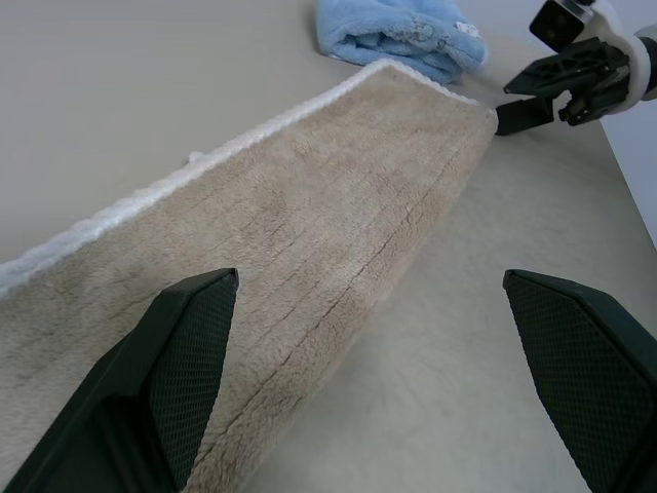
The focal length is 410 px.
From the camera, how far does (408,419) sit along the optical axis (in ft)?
0.496

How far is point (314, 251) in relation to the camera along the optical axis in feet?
0.593

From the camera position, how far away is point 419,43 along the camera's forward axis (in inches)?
13.28

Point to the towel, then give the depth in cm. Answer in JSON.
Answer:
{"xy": [309, 236], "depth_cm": 18.5}

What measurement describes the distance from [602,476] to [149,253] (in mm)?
150

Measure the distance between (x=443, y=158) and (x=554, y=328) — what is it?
0.669 ft

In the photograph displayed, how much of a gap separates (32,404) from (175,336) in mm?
78

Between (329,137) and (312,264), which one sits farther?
(329,137)

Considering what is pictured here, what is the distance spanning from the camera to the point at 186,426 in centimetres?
7.0

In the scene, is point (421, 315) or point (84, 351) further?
point (421, 315)

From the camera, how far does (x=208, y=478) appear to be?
11.1 cm

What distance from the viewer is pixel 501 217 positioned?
0.253 meters

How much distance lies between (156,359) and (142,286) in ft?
0.303

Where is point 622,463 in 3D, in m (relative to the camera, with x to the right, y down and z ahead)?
(0.046, 0.034, 0.063)

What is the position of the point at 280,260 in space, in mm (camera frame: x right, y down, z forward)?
(-20, 5, 171)

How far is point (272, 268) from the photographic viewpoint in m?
0.167

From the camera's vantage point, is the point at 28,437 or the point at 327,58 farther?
the point at 327,58

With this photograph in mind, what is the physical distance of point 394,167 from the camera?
0.798ft
